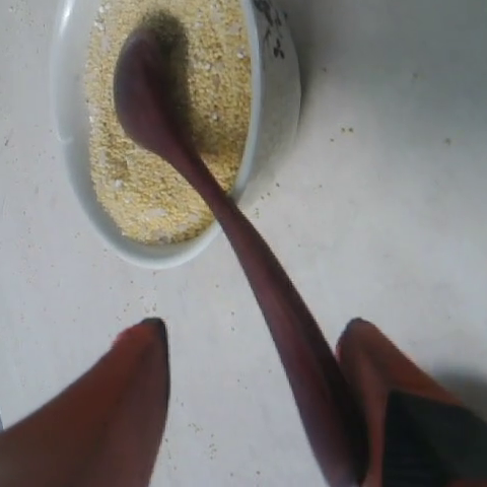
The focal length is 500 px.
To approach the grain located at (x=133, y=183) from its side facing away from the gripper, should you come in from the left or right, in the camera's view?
Left.
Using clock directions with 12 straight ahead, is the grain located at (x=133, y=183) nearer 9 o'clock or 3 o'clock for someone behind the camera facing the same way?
9 o'clock.
